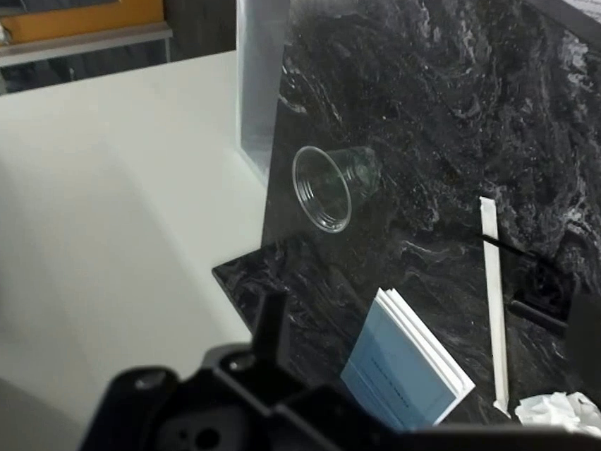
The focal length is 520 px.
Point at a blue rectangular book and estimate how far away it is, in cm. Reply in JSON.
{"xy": [406, 381], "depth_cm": 69.8}
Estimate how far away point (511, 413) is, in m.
0.574
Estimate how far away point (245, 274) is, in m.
0.976
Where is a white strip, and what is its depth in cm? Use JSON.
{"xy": [488, 205], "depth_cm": 48.3}
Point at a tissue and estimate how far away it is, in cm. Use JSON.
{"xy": [557, 409], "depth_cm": 46.9}
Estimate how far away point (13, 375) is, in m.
0.782
